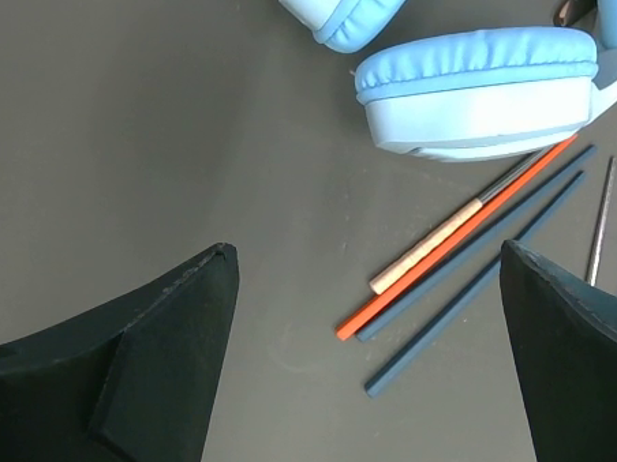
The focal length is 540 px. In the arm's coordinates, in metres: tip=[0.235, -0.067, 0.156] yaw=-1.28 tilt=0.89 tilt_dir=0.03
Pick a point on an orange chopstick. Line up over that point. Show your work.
Orange chopstick: at (359, 323)
Where the gripper would land: (289, 216)
Error right in the picture ≈ 0.037 m
Error up in the picture ≈ -0.060 m
Picture right, in the arm's axes = (cos(yaw), sin(yaw)) = (cos(-1.28), sin(-1.28)) = (0.287, -0.958)
Picture up, in the arm's axes = (-sin(yaw), cos(yaw)) = (0.958, 0.287)
Move = error right * picture right + error up * picture up = 0.037 * (0.287, -0.958) + (-0.060) * (0.958, 0.287) = (-0.047, -0.053) m
New position = tip + move = (0.235, -0.067) + (-0.047, -0.053) = (0.188, -0.120) m
Length of the move = sqrt((-0.047)^2 + (-0.053)^2) = 0.071 m
Lined up before the move (within 0.02 m)? 0.071 >= 0.02, so no
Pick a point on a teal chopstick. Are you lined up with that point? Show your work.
Teal chopstick: at (472, 285)
Where the gripper would land: (289, 216)
Error right in the picture ≈ 0.108 m
Error up in the picture ≈ -0.045 m
Picture right, in the arm's axes = (cos(yaw), sin(yaw)) = (cos(-1.28), sin(-1.28)) = (0.287, -0.958)
Picture up, in the arm's axes = (-sin(yaw), cos(yaw)) = (0.958, 0.287)
Move = error right * picture right + error up * picture up = 0.108 * (0.287, -0.958) + (-0.045) * (0.958, 0.287) = (-0.012, -0.116) m
New position = tip + move = (0.235, -0.067) + (-0.012, -0.116) = (0.223, -0.183) m
Length of the move = sqrt((-0.012)^2 + (-0.116)^2) = 0.117 m
Lined up (within 0.02 m)? 0.117 >= 0.02, so no
